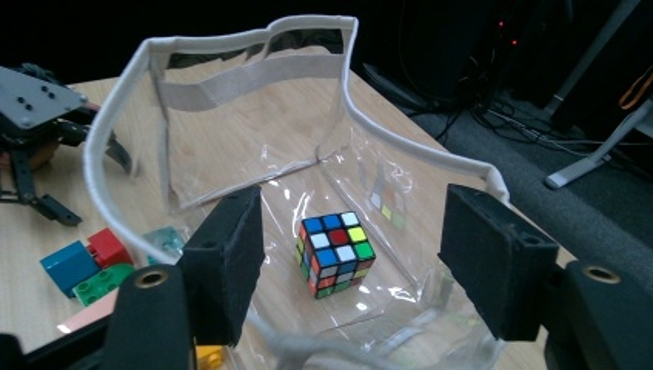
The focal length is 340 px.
Let me know the depth of the spot at x=334, y=292. [millimetres] A rough figure will do. Just the number.
333
The spot at x=227, y=190 or the spot at x=361, y=70, which one's closer?
spot at x=227, y=190
closest to cam between the spot at x=361, y=250 and the spot at x=505, y=282?
spot at x=505, y=282
Which has the lower depth value, the spot at x=404, y=26 or the spot at x=285, y=332?
spot at x=285, y=332
Calculate the distance from the spot at x=505, y=282 to the spot at x=361, y=250. [millimetres] A rough figure will do. Just the number.
241
